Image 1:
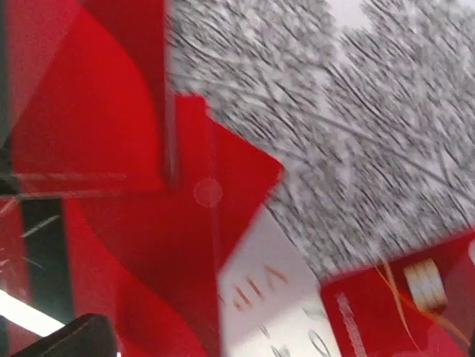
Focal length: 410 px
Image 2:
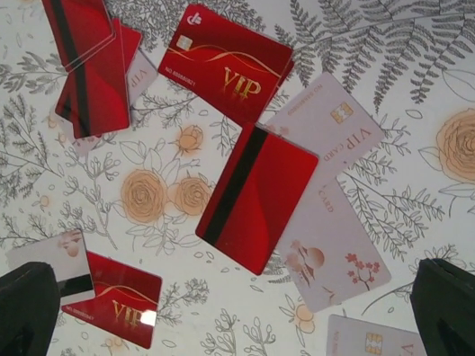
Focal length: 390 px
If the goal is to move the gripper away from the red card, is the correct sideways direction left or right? Right.
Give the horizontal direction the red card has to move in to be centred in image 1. Left.
